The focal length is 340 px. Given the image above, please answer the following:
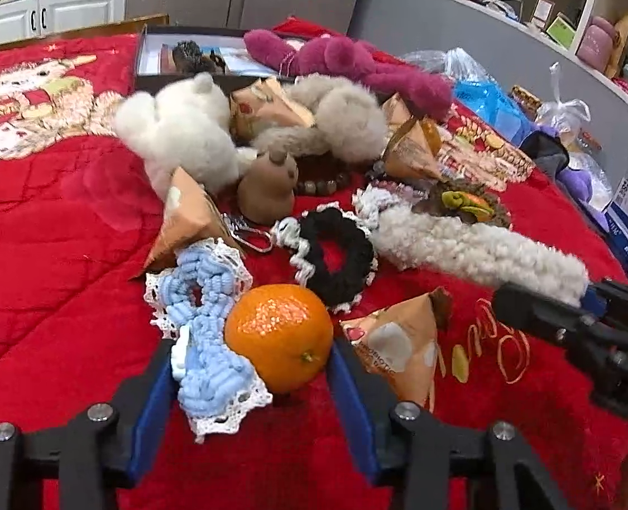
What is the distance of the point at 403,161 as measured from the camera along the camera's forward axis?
0.26 metres

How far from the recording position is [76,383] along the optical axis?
0.348ft

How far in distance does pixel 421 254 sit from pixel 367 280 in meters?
0.03

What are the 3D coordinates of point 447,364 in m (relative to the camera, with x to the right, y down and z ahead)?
(0.074, 0.058, 0.169)

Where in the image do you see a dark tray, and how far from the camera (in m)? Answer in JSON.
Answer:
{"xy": [197, 56], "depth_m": 0.254}

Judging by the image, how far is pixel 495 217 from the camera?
242mm

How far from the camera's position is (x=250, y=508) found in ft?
0.33

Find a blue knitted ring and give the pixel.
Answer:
[208, 329]

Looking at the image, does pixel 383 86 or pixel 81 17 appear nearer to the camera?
pixel 383 86

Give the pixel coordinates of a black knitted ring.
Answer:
(336, 251)

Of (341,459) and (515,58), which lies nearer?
(341,459)

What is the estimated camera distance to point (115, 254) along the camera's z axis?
0.15m

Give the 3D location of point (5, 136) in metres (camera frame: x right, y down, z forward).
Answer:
(-0.249, -0.101, 0.184)

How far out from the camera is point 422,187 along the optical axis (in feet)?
0.91

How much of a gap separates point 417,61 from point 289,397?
83.6 cm

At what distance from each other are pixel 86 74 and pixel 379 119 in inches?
12.80

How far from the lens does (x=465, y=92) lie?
1.716 ft

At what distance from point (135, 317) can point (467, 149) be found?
1.408 ft

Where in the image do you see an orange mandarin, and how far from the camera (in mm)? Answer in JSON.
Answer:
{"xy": [279, 337], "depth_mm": 106}

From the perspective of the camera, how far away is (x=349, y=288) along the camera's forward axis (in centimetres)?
17.1

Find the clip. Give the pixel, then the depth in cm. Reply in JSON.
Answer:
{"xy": [476, 251], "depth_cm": 15.0}

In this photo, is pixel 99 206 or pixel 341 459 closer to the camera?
pixel 341 459
